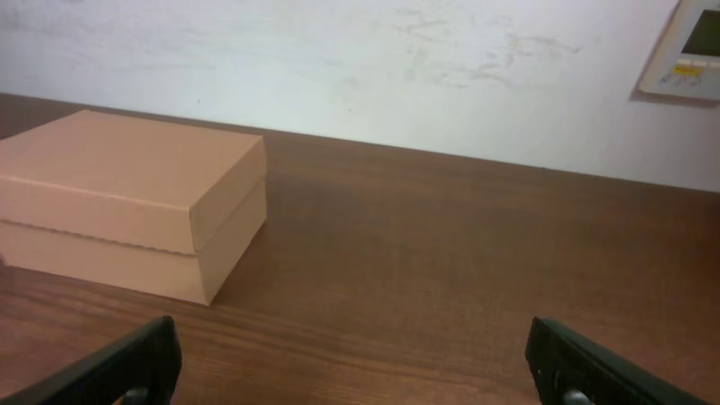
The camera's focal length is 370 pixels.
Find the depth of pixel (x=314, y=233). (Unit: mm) 402
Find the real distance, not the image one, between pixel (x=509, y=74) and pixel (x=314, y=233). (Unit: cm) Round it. 38
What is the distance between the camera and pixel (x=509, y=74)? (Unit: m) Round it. 0.54
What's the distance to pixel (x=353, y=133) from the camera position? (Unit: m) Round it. 0.62
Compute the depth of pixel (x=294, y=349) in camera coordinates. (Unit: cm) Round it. 28
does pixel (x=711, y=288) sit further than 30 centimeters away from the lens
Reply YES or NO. YES
